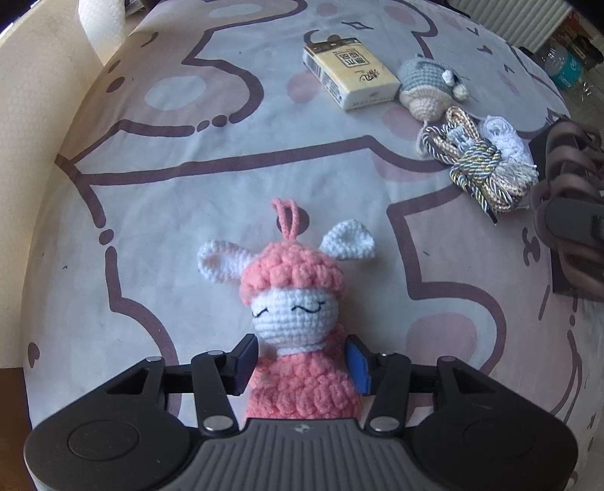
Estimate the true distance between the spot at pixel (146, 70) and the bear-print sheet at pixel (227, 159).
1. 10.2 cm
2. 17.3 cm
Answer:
2. 17.3 cm
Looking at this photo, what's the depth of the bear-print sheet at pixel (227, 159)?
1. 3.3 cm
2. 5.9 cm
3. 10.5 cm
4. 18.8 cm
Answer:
4. 18.8 cm
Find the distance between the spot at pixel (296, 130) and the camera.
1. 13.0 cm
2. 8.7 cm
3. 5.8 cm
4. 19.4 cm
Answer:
4. 19.4 cm
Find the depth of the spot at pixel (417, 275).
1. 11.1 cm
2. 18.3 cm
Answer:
2. 18.3 cm
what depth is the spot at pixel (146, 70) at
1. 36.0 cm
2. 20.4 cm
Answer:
2. 20.4 cm
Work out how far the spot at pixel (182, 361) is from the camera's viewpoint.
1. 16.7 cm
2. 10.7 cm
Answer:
1. 16.7 cm
